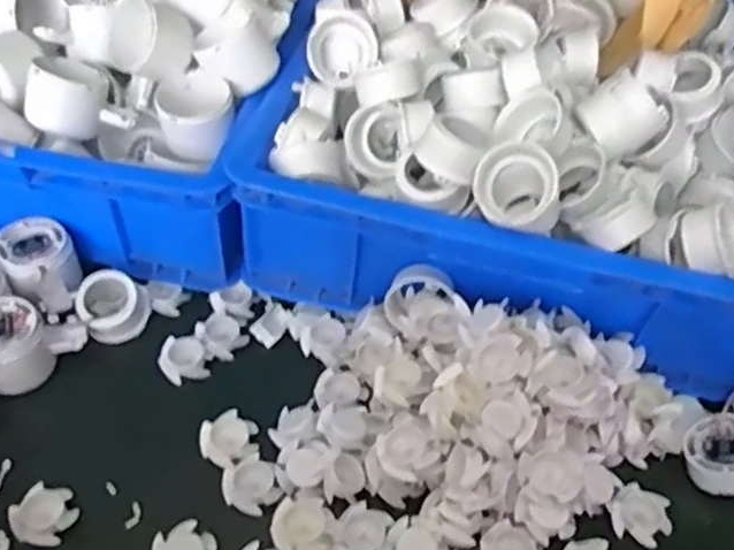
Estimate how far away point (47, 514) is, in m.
0.482
